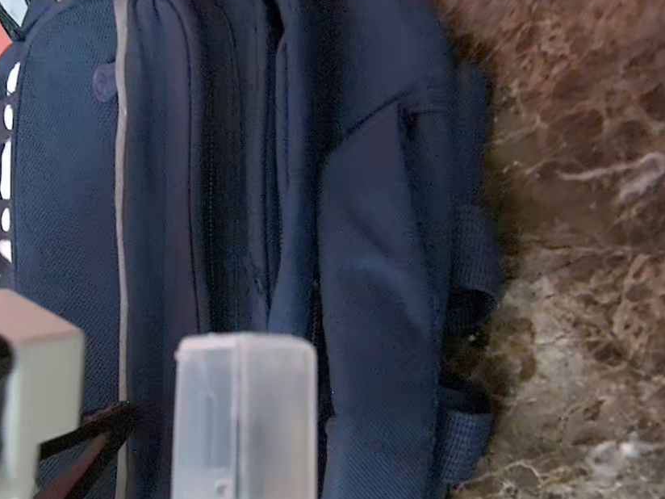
Between pixel (477, 50) and pixel (385, 424), the object deeper in the scene is pixel (477, 50).
Measured from the camera, the backpack at (221, 192) is 194 millimeters away.
The range from the camera to pixel (110, 115) is 219 millimeters.
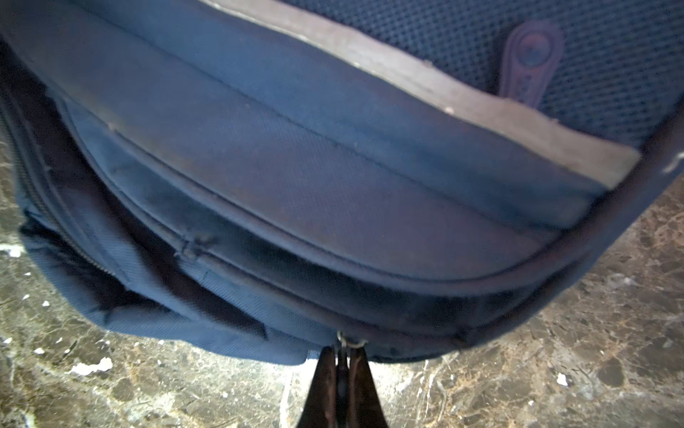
Between pixel (164, 338) and pixel (295, 413), the object deeper in the scene is pixel (295, 413).
Measured from the camera, the marble table at (518, 370) is 157 millimeters away.
The range from the camera to pixel (609, 397) is 154 millimeters.
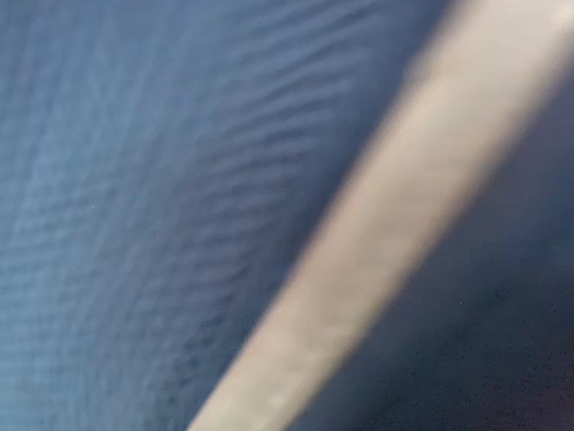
Measured from the camera, pixel (53, 55) is 60 millimeters away.
The range from the camera to pixel (103, 29) is 58 millimeters.
